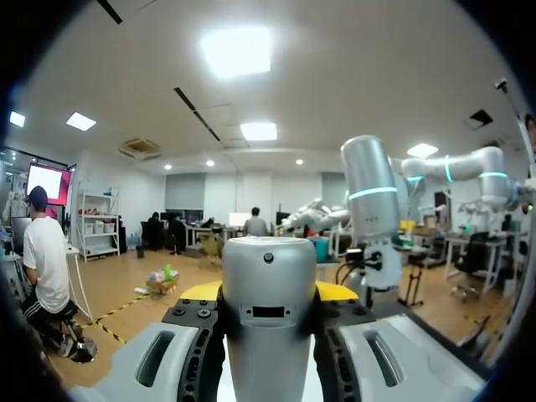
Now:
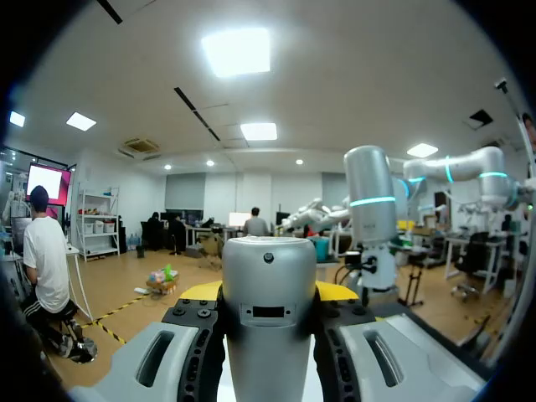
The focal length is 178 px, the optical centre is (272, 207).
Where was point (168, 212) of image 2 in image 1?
[168, 212]
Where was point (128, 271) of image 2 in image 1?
[128, 271]
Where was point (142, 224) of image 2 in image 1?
[142, 224]
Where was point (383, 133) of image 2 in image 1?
[383, 133]
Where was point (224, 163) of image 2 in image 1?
[224, 163]
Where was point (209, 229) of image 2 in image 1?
[209, 229]
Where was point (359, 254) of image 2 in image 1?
[361, 251]
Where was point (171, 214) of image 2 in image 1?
[171, 214]
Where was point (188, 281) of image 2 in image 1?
[188, 281]
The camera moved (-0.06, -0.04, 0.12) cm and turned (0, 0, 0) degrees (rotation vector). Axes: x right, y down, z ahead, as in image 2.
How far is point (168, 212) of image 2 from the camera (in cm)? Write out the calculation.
Same point in image 1: (168, 212)
Lens distortion: too large to triangulate
Depth ≈ 491.9 cm
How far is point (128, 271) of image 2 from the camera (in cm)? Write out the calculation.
Same point in image 1: (128, 271)
Lens distortion: too large to triangulate
Depth ≈ 228.4 cm
